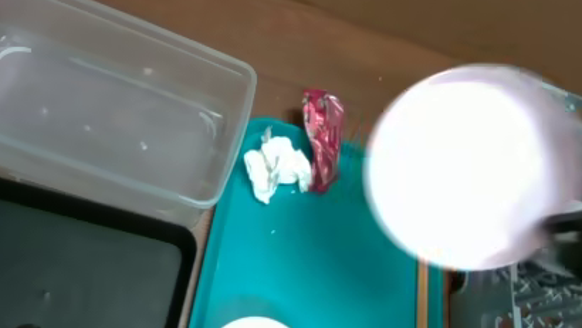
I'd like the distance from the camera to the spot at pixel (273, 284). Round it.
It's about 21 inches away.
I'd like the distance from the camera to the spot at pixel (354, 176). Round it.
It's about 25 inches away.
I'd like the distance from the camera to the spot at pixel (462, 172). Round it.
It's about 17 inches away.
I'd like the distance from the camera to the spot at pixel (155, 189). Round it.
It's about 17 inches away.
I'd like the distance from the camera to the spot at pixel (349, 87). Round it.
It's about 28 inches away.
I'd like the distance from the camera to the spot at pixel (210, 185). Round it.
It's about 21 inches away.
